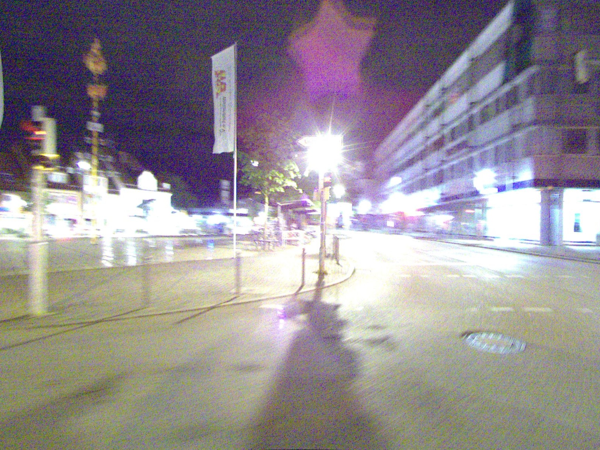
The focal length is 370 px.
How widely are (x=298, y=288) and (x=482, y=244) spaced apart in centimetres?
1669

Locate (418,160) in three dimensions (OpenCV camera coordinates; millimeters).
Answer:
(14488, -7591, 45052)

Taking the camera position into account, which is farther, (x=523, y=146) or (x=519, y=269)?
(x=523, y=146)

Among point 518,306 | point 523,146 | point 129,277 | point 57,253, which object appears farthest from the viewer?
point 523,146

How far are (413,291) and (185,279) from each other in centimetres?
529

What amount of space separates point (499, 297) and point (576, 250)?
12.5 metres

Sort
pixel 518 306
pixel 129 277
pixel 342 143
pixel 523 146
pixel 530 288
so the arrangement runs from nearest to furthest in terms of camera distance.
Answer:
pixel 518 306
pixel 530 288
pixel 129 277
pixel 342 143
pixel 523 146

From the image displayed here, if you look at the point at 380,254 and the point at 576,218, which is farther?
the point at 576,218

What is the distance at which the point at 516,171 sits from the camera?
23.9 m

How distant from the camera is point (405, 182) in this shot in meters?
52.7

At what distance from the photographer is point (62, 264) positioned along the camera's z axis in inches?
444

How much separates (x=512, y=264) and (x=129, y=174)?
6265 cm

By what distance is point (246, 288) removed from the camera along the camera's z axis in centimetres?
808

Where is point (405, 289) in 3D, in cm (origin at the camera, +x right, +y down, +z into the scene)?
(235, 138, 822)

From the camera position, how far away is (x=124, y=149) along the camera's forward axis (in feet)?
222

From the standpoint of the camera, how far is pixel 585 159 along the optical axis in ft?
73.5

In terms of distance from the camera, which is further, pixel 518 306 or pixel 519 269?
pixel 519 269

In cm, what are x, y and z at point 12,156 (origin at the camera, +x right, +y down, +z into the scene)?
(-3895, -883, 5043)

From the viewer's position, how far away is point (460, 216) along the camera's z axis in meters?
37.0

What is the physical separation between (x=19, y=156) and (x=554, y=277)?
62.2 meters

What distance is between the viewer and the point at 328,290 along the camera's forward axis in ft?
26.8

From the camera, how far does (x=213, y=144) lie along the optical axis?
1503 centimetres

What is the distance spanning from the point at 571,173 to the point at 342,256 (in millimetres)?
17488
